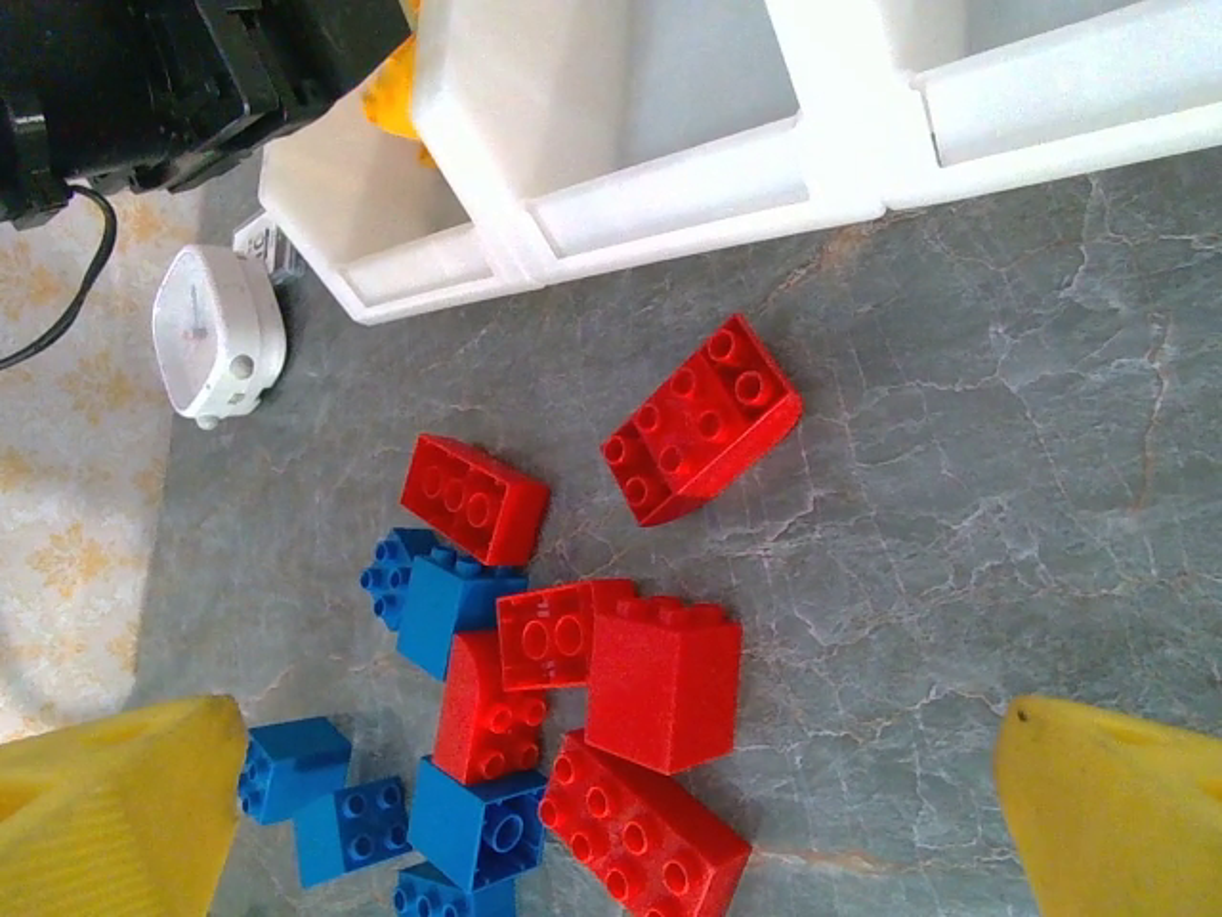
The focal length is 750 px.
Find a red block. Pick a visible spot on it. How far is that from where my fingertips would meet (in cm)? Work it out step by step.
Where the fingertips would meet: pixel (621, 733), depth ≈ 9.3 cm
Red block: pixel (663, 854), depth ≈ 21.0 cm
Forward = object depth - fingertip depth = 21.0 - 9.3 = 11.7 cm
Right of the fingertips ≈ 1.2 cm
Down from the fingertips ≈ 7.9 cm
Straight-line distance = √(forward² + right² + down²) = √(11.7² + 1.2² + 7.9²) = 14.2 cm
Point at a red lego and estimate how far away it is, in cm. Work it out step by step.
Position in the image: (728, 405)
Edge pixels: (624, 494), (774, 363)
Size in the image = √((774 - 624)² + (494 - 363)²) = 199 px
Physical size ≈ 6.0 cm
Distance from the camera = focal length × physical size / size in the image = 750 × 6.0 / 199 = 22.6 cm
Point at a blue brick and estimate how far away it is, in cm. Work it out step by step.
Position in the image: (478, 831)
Edge pixels: (412, 819), (541, 837)
Size in the image = √((541 - 412)² + (837 - 819)²) = 130 px
Physical size ≈ 4.6 cm
Distance from the camera = focal length × physical size / size in the image = 750 × 4.6 / 130 = 26.5 cm
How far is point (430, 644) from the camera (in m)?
0.272
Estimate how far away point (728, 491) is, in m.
0.231
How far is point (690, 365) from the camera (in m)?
0.223
